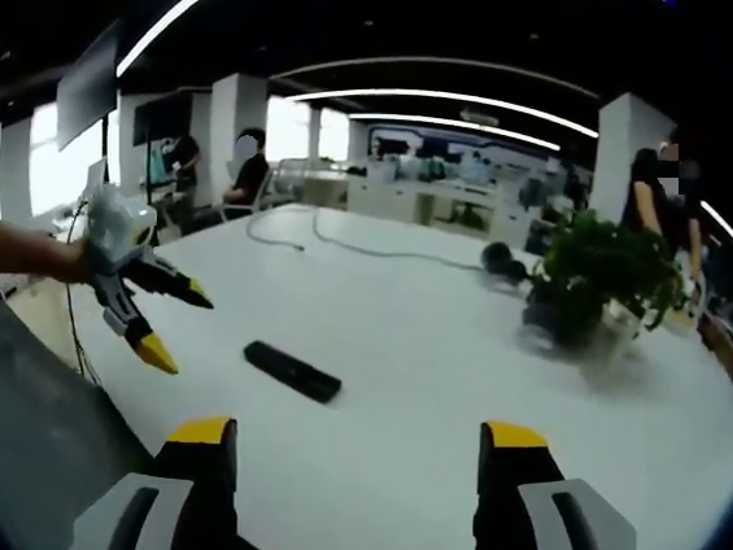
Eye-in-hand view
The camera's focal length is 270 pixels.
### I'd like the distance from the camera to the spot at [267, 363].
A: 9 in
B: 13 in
B: 13 in

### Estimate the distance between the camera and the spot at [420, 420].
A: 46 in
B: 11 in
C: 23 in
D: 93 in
B: 11 in

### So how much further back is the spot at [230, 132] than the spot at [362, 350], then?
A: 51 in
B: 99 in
B: 99 in

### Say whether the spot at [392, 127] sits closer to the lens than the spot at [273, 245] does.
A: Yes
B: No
B: No

